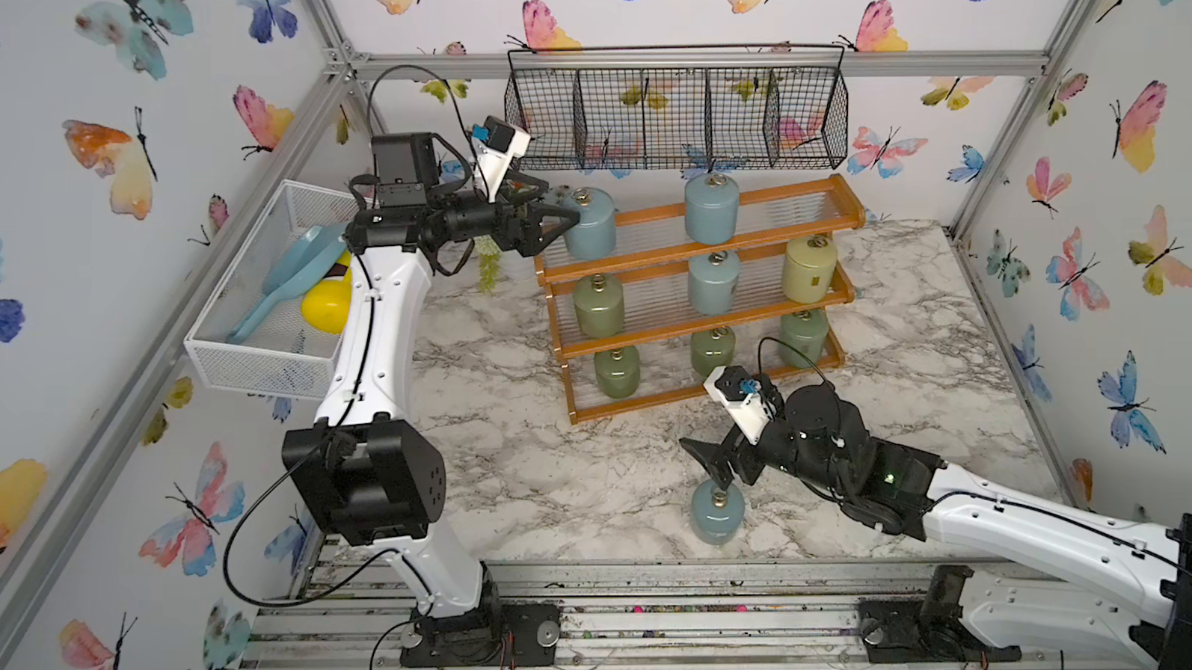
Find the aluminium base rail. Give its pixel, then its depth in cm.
(730, 618), 77.7 cm
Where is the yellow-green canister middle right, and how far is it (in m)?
(808, 268), 0.871 m
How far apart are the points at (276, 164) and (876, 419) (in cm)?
100.0
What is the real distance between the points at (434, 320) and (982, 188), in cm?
112.9
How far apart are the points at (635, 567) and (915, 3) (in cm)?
97.7
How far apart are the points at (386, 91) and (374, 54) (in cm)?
7.4
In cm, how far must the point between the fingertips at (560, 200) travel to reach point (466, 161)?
13.7
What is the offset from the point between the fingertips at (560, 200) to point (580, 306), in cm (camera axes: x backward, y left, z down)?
-9.3, -1.3, 14.4
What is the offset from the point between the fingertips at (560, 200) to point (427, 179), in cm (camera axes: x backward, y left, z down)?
12.0, 12.6, -0.4
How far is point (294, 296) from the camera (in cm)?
69.5
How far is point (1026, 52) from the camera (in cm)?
95.6
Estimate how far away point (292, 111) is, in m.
0.860
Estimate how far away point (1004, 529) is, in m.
0.493
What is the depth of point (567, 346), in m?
0.858
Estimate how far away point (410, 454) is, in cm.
46.3
